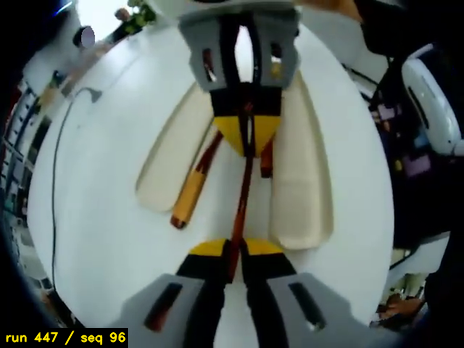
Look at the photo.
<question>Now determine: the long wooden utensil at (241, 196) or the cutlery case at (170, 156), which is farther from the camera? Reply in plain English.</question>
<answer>Ranking the long wooden utensil at (241, 196) and the cutlery case at (170, 156) by depth, the farther comes out as the cutlery case.</answer>
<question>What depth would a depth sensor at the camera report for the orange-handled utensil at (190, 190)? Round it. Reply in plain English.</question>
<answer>Along the camera's viewing axis, the orange-handled utensil at (190, 190) is 13 centimeters out.</answer>
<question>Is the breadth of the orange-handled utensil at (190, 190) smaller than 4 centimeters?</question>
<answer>yes</answer>
